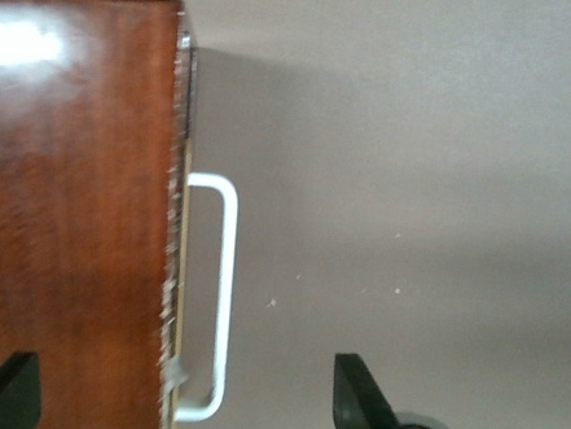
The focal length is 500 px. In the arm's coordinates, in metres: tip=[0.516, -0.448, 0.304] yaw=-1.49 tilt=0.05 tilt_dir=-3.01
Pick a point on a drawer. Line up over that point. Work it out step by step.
Drawer: pixel (172, 262)
Going straight down, the gripper lands at: (206, 209)
Offset right in the image: about -0.013 m
Offset up in the image: about 0.009 m, after correcting for the viewing angle (in raw pixels, the point is below the landing spot)
Image right, in the arm's axes = (cos(yaw), sin(yaw)) = (cos(-1.49), sin(-1.49)) = (0.081, -0.997)
Image up, in the arm's axes = (-sin(yaw), cos(yaw)) = (0.997, 0.081)
Move = offset right * image right + offset up * image up = -0.013 * (0.081, -0.997) + 0.009 * (0.997, 0.081) = (0.008, 0.014) m
Goal = tip + move = (0.516, -0.448) + (0.008, 0.014) = (0.524, -0.434) m
Length of the move = sqrt(0.008^2 + 0.014^2) = 0.016 m
Lined up to begin with (within 0.02 m)? 0.016 < 0.02, so yes
